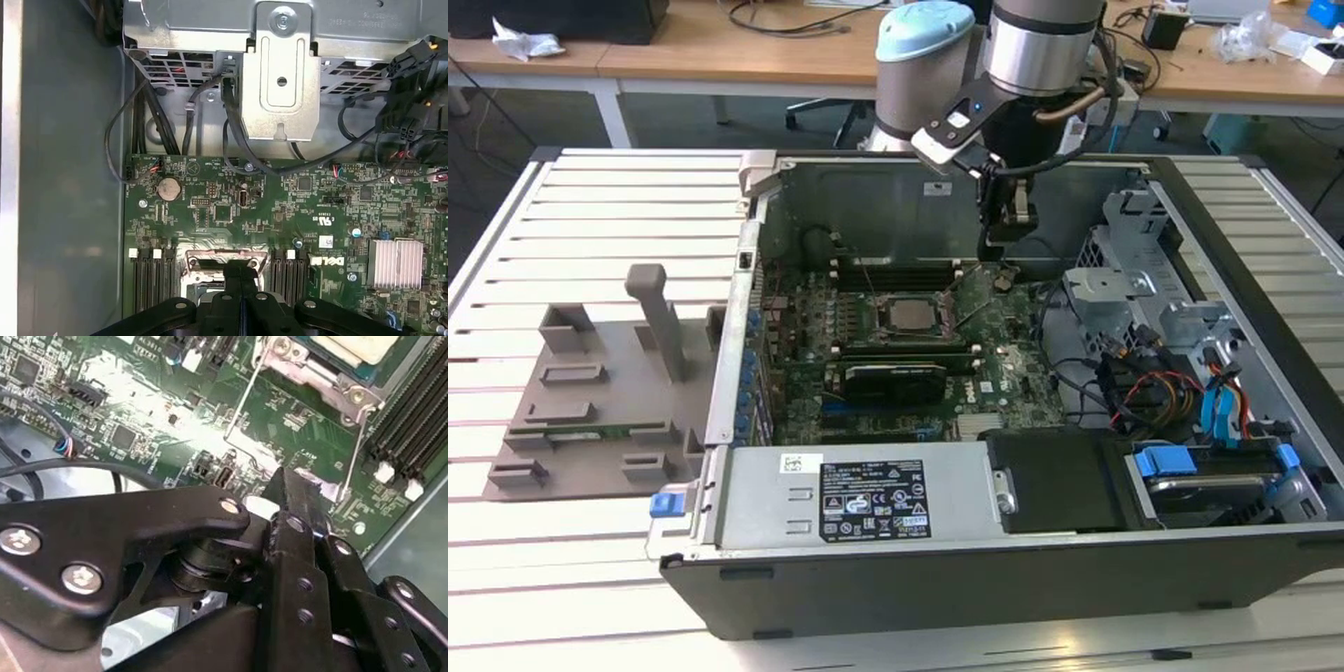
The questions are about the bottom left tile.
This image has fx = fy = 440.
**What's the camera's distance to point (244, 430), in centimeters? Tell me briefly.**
From where the picture was taken, point (244, 430) is about 24.6 centimeters away.

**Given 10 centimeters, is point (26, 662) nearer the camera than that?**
Yes

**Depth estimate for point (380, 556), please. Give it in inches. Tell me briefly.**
From the viewpoint of this photo, point (380, 556) is 10.5 inches away.

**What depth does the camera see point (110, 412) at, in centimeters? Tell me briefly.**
Relative to the camera, point (110, 412) sits at a depth of 24.8 centimeters.

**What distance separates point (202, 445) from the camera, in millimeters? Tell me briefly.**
The distance from the camera to point (202, 445) is 252 millimeters.

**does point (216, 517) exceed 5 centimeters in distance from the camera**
Yes

